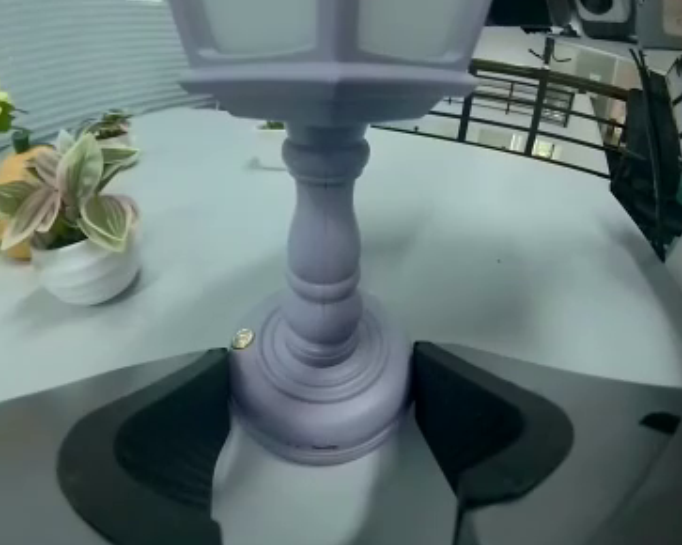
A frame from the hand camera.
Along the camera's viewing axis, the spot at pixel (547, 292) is 16.6 cm out.
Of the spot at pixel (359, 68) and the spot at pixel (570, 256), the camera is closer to the spot at pixel (359, 68).
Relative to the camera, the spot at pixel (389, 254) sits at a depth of 19.0 cm.
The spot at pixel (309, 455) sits 9.8 cm from the camera.
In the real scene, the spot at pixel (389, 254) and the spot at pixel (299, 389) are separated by 12.3 cm, point to point.
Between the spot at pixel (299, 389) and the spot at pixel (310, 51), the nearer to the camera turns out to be the spot at pixel (310, 51).
